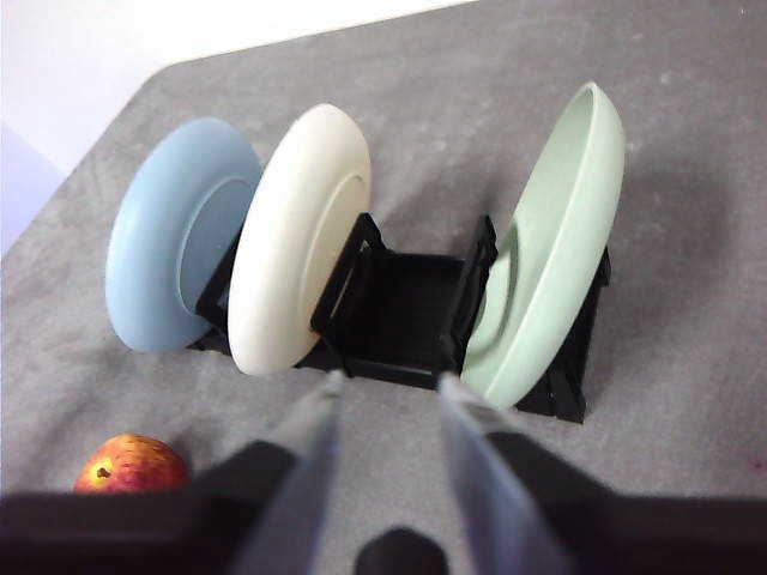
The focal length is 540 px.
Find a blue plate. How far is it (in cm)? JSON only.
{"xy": [187, 198], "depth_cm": 38.0}
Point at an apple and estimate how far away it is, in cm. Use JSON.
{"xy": [132, 464], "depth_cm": 38.7}
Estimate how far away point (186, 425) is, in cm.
47.2
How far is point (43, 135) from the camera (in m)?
1.182
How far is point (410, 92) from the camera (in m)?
0.619
